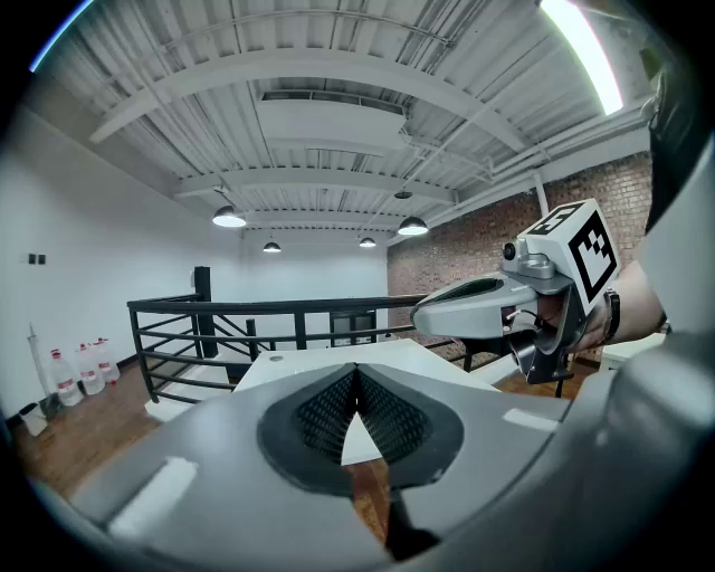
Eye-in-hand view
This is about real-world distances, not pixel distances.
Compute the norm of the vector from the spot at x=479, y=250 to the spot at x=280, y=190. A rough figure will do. Somewhere around 428 centimetres.
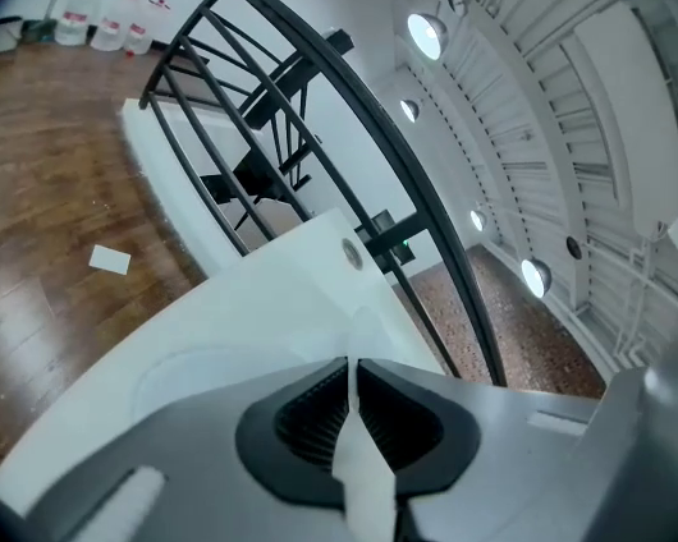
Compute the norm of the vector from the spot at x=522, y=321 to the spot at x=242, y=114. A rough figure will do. Somewhere around 494 centimetres.
